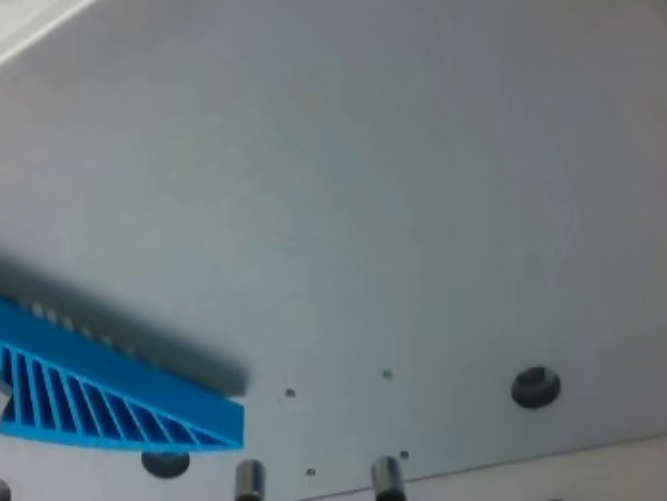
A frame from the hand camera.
Compute the depth of point (323, 360) in camera coordinates.
A: 41.8 centimeters
B: 21.6 centimeters
A
Compute the depth of the blue ribbed wedge at (92, 387) in camera coordinates.
A: 38.7 centimeters
B: 75.1 centimeters
A
Compute the depth of point (18, 169) in camera coordinates.
A: 38.4 centimeters
B: 54.1 centimeters
C: 27.2 centimeters
A
Compute the depth of point (155, 123) in camera coordinates.
A: 18.4 centimeters
B: 38.0 centimeters
B
Compute the depth of point (161, 427) in camera coordinates.
A: 38.9 centimeters
B: 24.1 centimeters
A
Compute the depth of point (421, 308) in camera coordinates.
A: 82.4 centimeters
B: 41.2 centimeters
C: 20.6 centimeters
B
